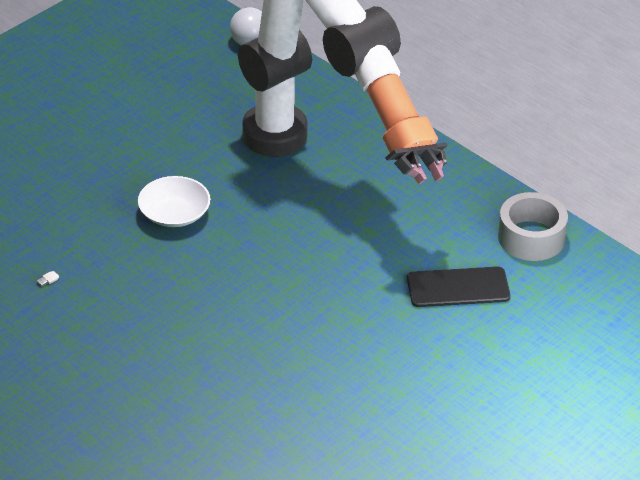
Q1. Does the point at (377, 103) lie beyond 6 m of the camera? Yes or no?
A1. no

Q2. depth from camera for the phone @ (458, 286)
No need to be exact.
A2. 3.3 m

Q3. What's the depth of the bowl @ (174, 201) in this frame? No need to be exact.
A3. 3.4 m

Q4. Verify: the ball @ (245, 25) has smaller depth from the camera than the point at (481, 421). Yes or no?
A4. no

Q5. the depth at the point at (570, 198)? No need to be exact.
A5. 4.8 m

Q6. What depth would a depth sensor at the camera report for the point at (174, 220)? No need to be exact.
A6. 3.4 m

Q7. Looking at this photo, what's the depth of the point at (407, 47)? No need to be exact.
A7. 5.2 m

